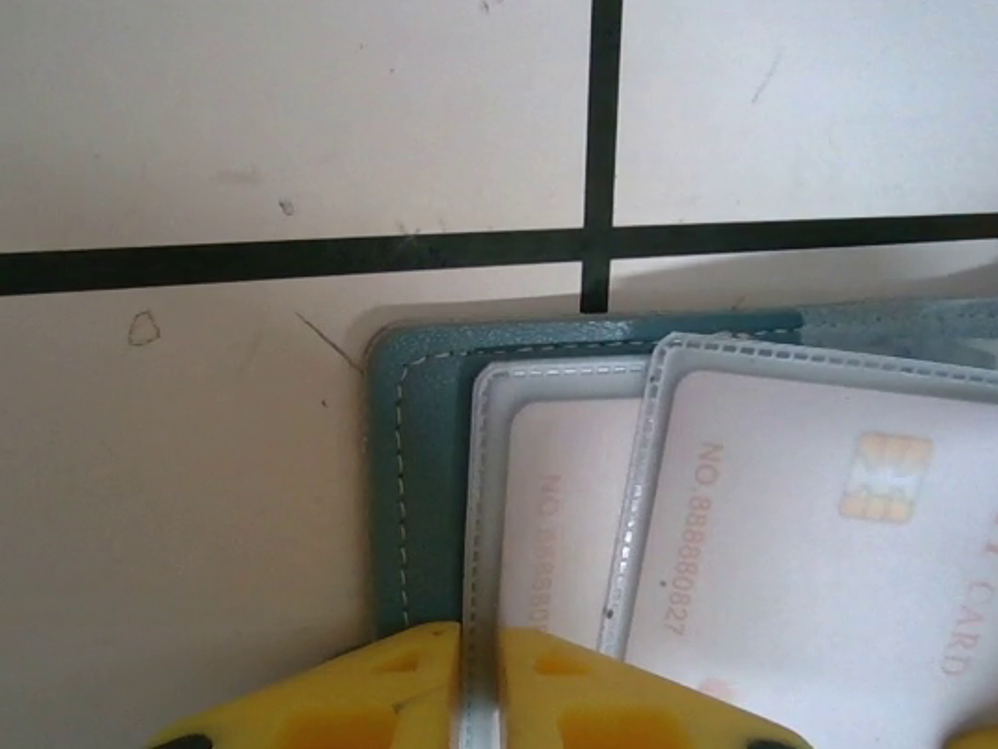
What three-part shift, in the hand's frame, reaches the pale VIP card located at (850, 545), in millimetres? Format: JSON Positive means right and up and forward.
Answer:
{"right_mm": 46, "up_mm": 15, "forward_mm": 5}
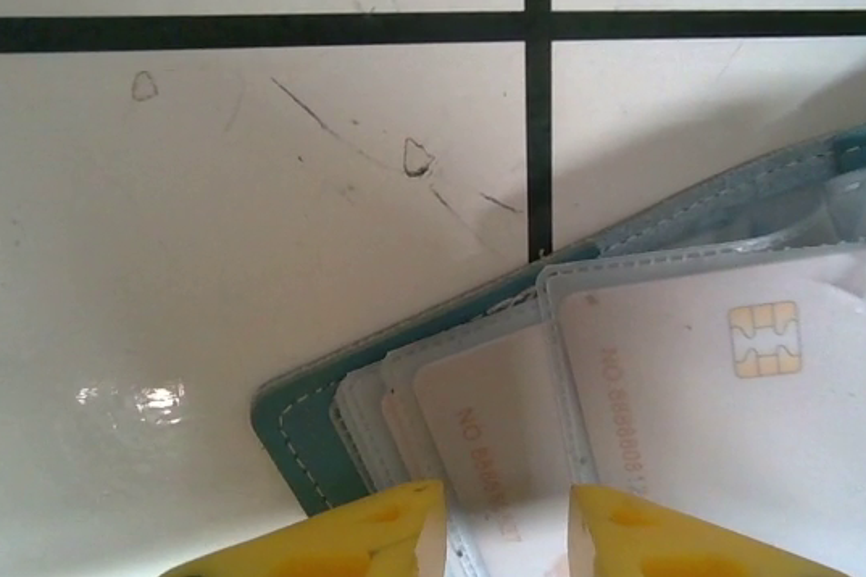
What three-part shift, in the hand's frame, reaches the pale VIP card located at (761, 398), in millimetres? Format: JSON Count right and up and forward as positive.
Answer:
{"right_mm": 36, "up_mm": 17, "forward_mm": 5}
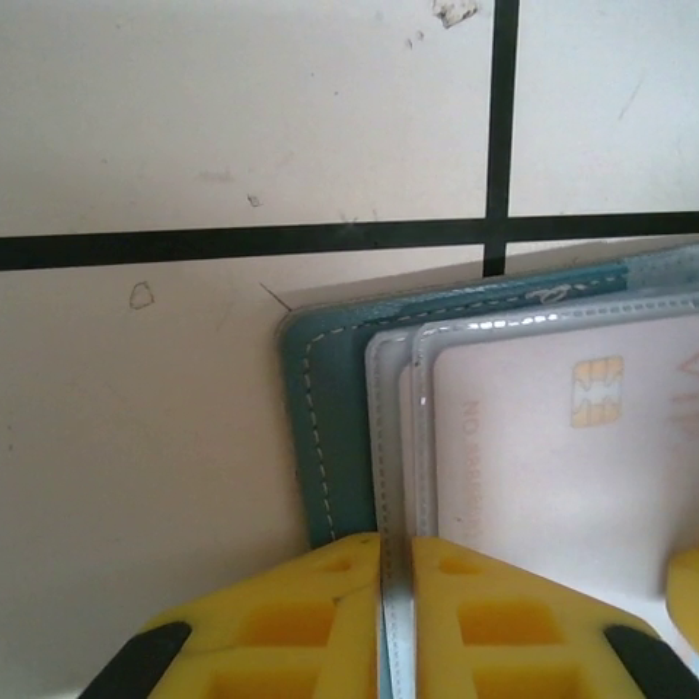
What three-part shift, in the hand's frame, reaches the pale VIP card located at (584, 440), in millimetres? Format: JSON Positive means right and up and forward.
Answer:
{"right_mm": 30, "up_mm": 19, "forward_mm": 8}
